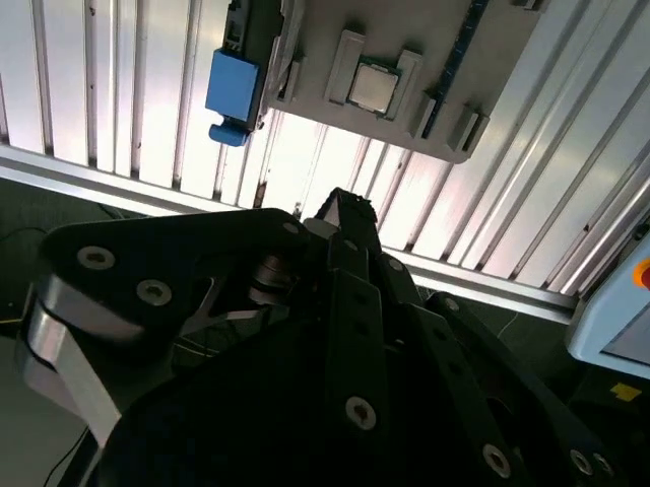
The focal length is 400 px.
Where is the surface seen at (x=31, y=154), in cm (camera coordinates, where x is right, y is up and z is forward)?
(-27.3, 8.2, 37.4)

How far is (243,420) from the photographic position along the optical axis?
63mm

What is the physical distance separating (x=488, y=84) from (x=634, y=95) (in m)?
0.12

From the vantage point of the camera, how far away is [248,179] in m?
0.38

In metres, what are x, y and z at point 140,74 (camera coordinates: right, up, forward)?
(-0.153, 0.140, 0.335)

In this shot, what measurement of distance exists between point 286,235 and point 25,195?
1.58 m

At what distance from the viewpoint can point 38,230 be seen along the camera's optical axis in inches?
54.89

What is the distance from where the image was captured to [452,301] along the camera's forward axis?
0.401 ft

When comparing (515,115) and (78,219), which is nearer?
(515,115)

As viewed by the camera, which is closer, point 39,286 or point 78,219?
point 39,286

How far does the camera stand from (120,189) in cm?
39.7

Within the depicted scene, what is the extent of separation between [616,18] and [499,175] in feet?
0.46

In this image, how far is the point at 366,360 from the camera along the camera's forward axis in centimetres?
7.6

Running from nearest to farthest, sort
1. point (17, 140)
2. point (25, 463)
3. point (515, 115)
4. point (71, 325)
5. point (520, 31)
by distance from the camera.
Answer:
point (71, 325) < point (520, 31) < point (515, 115) < point (17, 140) < point (25, 463)

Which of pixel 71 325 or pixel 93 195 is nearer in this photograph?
pixel 71 325

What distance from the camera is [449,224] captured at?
399 mm

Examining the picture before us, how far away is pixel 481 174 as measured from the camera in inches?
14.58

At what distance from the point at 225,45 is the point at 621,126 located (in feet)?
1.12

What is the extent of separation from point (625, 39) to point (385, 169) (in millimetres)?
208

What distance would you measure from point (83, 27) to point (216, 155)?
141 mm

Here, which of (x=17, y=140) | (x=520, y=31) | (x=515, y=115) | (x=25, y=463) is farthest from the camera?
(x=25, y=463)

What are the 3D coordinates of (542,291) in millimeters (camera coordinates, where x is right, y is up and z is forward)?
(241, -55, 439)

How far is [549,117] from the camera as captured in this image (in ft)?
1.11
